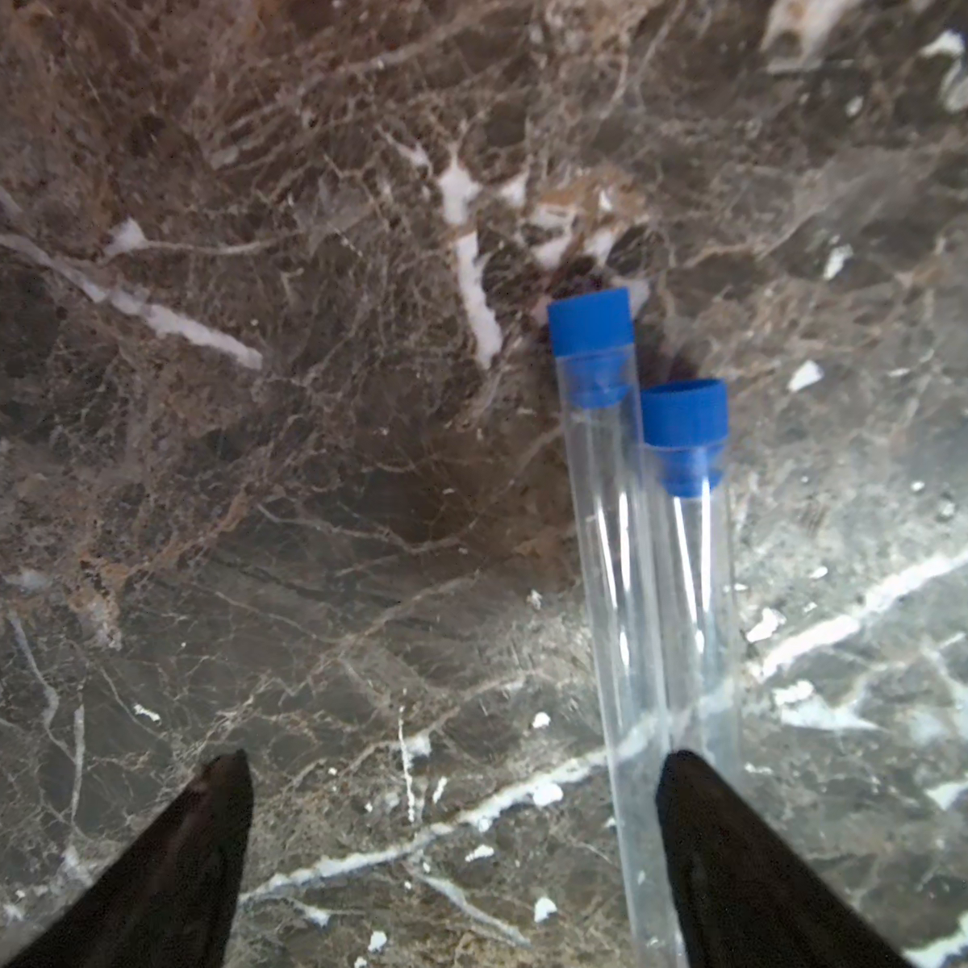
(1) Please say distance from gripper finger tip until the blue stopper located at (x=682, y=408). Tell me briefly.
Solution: 3.0 inches, roughly.
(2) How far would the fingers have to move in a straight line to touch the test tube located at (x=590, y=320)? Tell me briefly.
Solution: 3.2 inches in a straight line.
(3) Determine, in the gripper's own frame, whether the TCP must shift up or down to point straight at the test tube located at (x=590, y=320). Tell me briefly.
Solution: It's up in the gripper's frame.
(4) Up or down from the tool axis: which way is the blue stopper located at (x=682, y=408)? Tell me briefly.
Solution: Move up.
